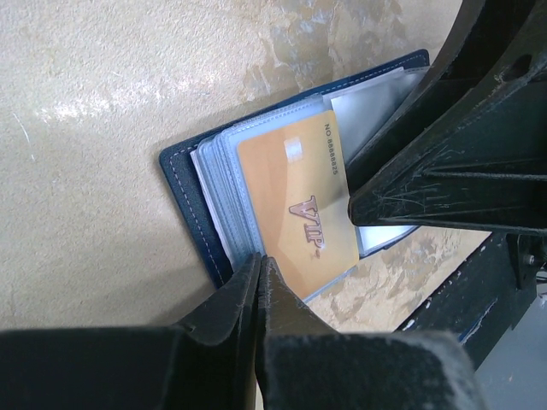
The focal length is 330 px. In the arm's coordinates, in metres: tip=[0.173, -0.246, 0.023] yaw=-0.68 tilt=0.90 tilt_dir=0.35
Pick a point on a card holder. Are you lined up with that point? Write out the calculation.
Card holder: pixel (175, 160)
Going straight down, the gripper lands at: (247, 256)
Offset right in the picture ≈ -0.034 m
Offset up in the picture ≈ 0.044 m
Picture right, in the arm's axes = (cos(yaw), sin(yaw)) = (cos(-0.68), sin(-0.68)) = (0.778, -0.629)
Picture up, in the arm's axes = (-sin(yaw), cos(yaw)) = (0.629, 0.778)
Move = offset right × picture right + offset up × picture up = -0.034 × (0.778, -0.629) + 0.044 × (0.629, 0.778) = (0.001, 0.056) m
New position = tip + move = (0.173, -0.246) + (0.001, 0.056) = (0.174, -0.190) m
Distance to move = √(0.001² + 0.056²) = 0.056 m
Lined up (within 0.02 m)? 0.056 ≥ 0.02, so no
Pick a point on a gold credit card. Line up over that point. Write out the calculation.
Gold credit card: pixel (291, 164)
Going straight down, the gripper lands at: (247, 256)
Offset right in the picture ≈ 0.013 m
Offset up in the picture ≈ 0.043 m
Picture right, in the arm's axes = (cos(yaw), sin(yaw)) = (cos(-0.68), sin(-0.68)) = (0.778, -0.629)
Picture up, in the arm's axes = (-sin(yaw), cos(yaw)) = (0.629, 0.778)
Move = offset right × picture right + offset up × picture up = 0.013 × (0.778, -0.629) + 0.043 × (0.629, 0.778) = (0.037, 0.025) m
New position = tip + move = (0.173, -0.246) + (0.037, 0.025) = (0.210, -0.221) m
Distance to move = √(0.037² + 0.025²) = 0.045 m
Already lined up (within 0.02 m)? 0.045 ≥ 0.02, so no
